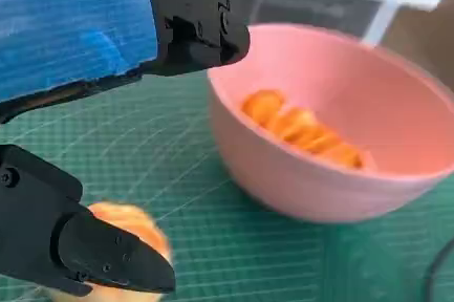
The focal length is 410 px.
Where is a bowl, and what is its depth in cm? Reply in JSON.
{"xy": [357, 184], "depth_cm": 22.5}
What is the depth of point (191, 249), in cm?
29.2
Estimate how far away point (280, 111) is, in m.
0.364
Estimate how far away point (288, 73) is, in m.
0.360
